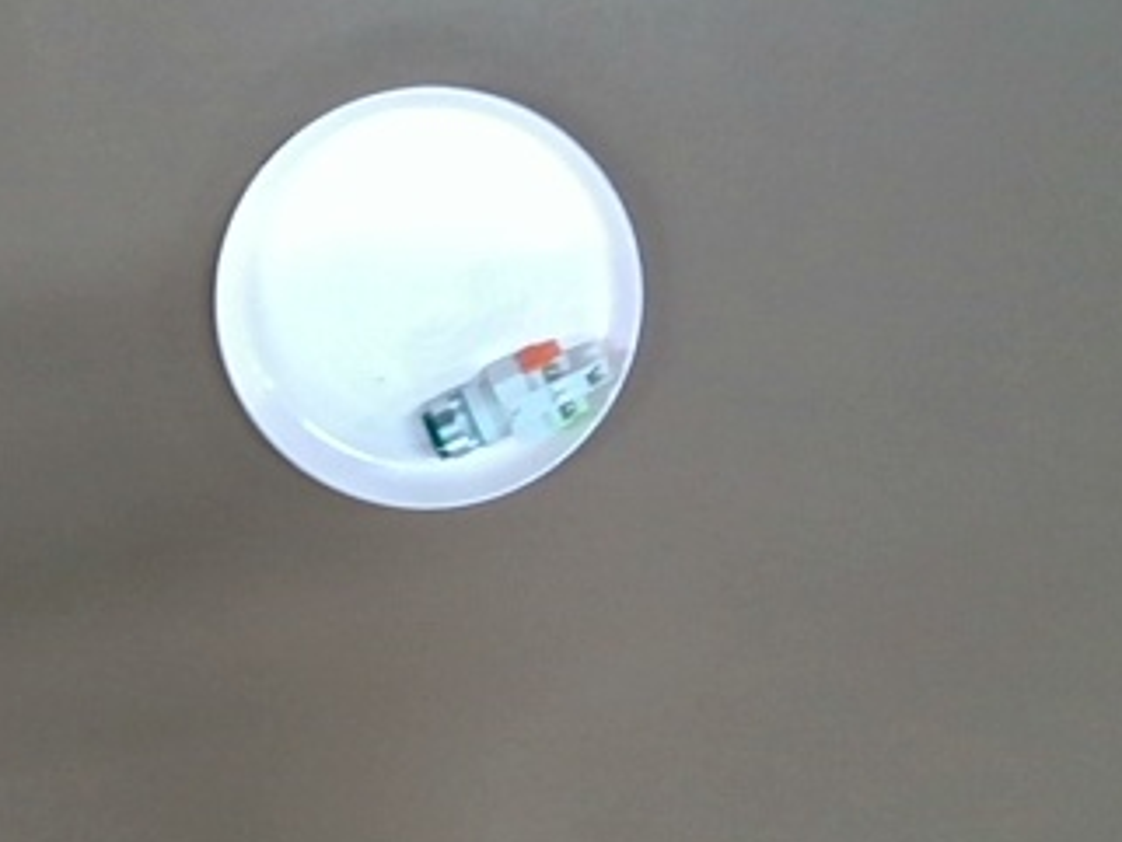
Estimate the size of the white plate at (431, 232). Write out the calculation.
Real size ≈ 18.5 cm
Edge pixels: (218, 298), (641, 298)
Size in pixels = 641 − 218 = 423 px
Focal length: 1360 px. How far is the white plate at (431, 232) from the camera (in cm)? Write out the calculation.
Depth = focal length × real size ÷ size in pixels = 1360 × 18.5 ÷ 423 = 59.5 cm
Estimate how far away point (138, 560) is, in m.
0.636
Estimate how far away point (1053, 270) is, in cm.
60.0
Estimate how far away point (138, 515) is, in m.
0.630
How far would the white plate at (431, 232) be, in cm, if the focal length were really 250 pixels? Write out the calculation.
Depth = focal length × real size ÷ size in pixels = 250 × 18.5 ÷ 423 = 10.9 cm
